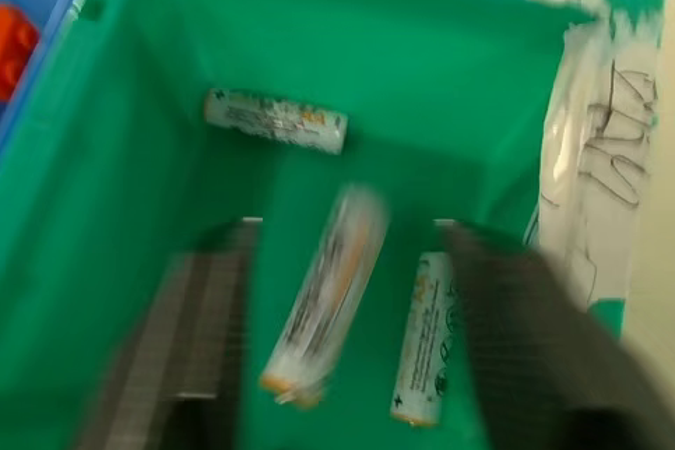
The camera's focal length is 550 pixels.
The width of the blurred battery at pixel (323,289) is 1.8 cm.
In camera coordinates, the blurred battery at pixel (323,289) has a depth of 16.2 cm.
